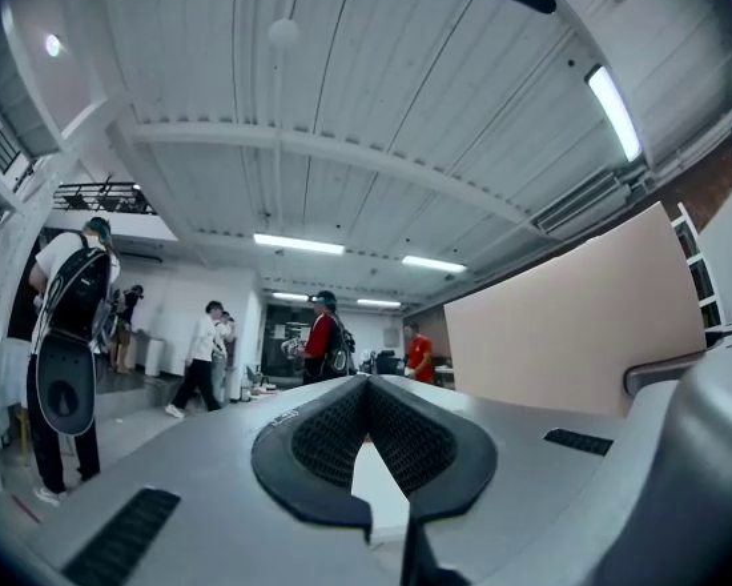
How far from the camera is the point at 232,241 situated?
2921mm

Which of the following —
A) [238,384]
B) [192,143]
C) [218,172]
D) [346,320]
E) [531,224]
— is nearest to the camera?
[192,143]

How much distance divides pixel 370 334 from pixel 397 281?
5.425 ft

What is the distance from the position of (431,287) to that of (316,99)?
470.9 cm

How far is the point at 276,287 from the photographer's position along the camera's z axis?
4.90 m

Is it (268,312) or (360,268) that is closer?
(360,268)

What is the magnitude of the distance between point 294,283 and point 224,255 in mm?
1857

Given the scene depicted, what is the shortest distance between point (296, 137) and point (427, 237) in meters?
2.37

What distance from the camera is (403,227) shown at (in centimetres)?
280.9

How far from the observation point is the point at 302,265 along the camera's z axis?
13.139 ft

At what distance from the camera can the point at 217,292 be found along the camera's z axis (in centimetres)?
363.6

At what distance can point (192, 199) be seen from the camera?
1999 millimetres

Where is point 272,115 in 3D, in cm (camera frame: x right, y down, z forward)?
(-79.8, -149.8, 123.6)

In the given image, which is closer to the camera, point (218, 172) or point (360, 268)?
point (218, 172)

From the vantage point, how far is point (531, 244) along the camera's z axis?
3042mm

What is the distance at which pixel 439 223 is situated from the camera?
2.71 m

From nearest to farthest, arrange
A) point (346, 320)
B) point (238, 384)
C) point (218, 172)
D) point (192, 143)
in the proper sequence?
point (192, 143) → point (218, 172) → point (238, 384) → point (346, 320)

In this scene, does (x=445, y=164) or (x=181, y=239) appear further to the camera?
(x=181, y=239)

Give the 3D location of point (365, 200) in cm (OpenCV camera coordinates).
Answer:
(-0.5, -113.2, 230.2)

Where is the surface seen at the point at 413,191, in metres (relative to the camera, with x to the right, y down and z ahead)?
(0.560, -1.187, 2.148)

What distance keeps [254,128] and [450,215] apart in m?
2.50

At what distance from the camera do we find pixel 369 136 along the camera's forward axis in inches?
59.27

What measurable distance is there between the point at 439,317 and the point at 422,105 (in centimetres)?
479.9
